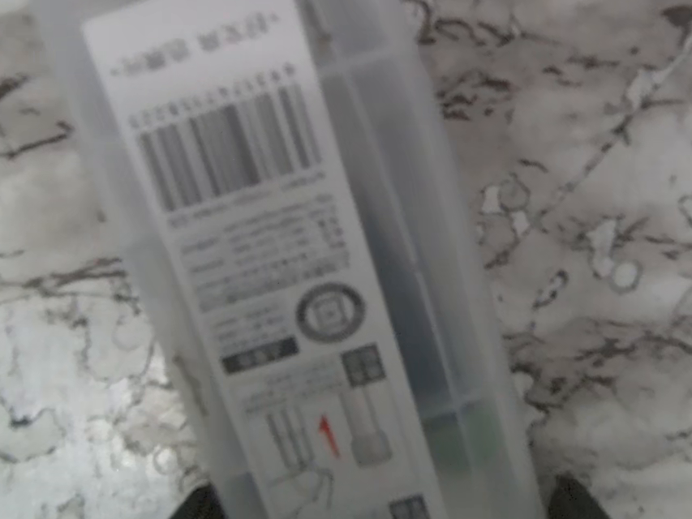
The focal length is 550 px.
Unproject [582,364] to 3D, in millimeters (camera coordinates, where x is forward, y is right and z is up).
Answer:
(92, 40, -16)

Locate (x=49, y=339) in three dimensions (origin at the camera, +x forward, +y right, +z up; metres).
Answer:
(0.093, -0.048, -0.012)

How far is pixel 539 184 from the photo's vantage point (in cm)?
8.3

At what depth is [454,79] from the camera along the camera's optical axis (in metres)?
0.079

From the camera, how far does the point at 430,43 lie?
0.078m

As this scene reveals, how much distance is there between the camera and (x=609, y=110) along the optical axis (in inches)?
3.13

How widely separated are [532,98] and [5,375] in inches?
3.71

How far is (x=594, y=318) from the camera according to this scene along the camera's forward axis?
0.089 metres

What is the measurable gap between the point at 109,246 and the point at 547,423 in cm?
7.8

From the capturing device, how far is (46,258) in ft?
0.293

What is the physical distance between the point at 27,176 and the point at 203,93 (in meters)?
0.031

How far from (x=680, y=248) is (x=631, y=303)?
0.037 ft

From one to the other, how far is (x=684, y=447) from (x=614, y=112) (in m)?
0.058

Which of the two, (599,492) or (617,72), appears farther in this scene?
(599,492)

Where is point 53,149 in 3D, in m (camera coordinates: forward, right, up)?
(0.084, -0.044, 0.016)

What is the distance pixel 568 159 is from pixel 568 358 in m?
0.032

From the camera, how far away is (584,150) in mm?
81

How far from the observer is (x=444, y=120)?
0.083 metres

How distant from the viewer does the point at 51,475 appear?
0.100 meters
